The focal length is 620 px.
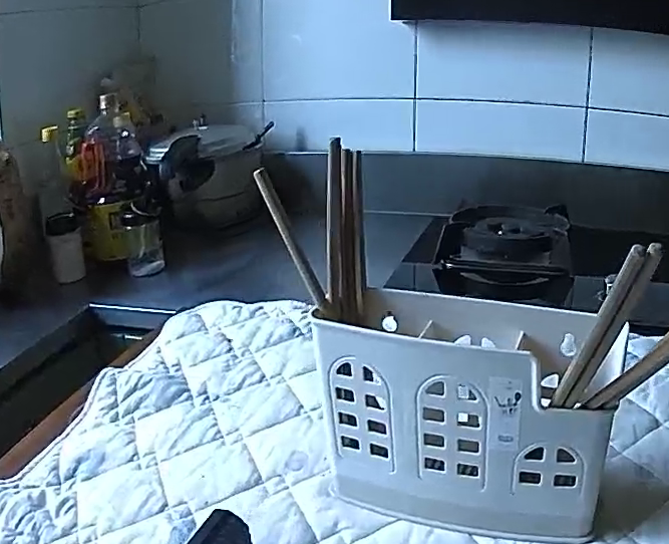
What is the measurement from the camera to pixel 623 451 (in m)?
0.44

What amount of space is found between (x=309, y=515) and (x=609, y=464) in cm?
23.5

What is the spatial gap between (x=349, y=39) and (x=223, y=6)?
303mm

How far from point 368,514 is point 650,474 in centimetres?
22.0

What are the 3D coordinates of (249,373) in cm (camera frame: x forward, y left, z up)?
(61.9, 8.8, -10.0)

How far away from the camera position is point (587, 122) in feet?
3.50

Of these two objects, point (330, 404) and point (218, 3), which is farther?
point (218, 3)

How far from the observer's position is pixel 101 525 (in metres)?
0.42

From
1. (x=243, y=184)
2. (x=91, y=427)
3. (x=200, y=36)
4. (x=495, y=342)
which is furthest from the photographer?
(x=200, y=36)

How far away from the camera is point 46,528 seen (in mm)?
414

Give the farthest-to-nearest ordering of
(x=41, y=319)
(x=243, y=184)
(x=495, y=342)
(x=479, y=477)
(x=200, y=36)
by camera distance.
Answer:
(x=200, y=36), (x=243, y=184), (x=41, y=319), (x=495, y=342), (x=479, y=477)

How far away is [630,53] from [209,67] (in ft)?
2.83

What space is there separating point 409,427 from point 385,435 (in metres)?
0.02

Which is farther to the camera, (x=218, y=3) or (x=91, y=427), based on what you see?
(x=218, y=3)

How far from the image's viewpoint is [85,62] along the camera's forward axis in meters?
1.18

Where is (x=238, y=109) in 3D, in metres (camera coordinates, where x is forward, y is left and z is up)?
(1.306, 0.220, 0.349)

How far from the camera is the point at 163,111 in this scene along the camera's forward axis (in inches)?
53.86

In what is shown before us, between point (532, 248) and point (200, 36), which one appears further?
point (200, 36)

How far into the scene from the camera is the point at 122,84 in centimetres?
125.7

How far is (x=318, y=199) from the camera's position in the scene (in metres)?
1.27

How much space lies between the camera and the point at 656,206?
104.2 centimetres

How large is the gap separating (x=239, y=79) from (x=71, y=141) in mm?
391

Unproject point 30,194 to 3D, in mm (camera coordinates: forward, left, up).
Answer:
(1049, 575, 154)
